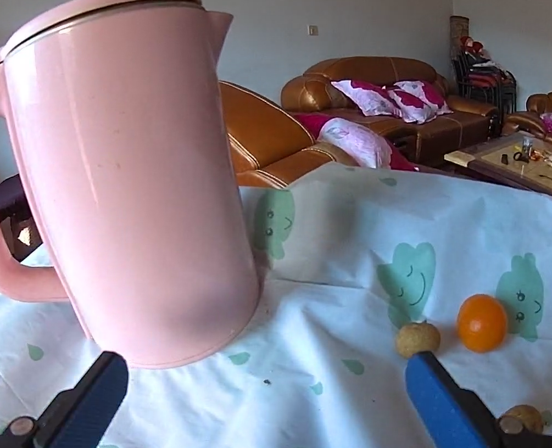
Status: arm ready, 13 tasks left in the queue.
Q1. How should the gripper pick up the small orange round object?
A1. Close the fingers gently around its sides so it isn't squashed and doesn't roll away.

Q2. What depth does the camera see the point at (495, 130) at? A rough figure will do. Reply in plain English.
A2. The camera depth at the point at (495, 130) is 290 cm.

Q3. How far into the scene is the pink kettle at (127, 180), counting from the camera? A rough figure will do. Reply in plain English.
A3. From the look of it, the pink kettle at (127, 180) is 15 cm from the camera.

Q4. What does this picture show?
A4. It shows a gripper's view of a cloth-covered surface holding a pink pitcher-like container and a few small round items, with a living room behind.

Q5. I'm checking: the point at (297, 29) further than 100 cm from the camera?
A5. yes

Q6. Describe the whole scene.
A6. A large pink pitcher or kettle stands on a pale cloth printed with green smiling shapes, with small round orange and brown items on the right. Two dark gripper fingers reach in from the bottom of the view. Behind them is a living room with brown leather sofas, pink and white cushions, and a low table.

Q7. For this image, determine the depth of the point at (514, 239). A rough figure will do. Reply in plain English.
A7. The distance between the lens and the point at (514, 239) is 21 cm.

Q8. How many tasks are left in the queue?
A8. There are 13 tasks left in the queue.

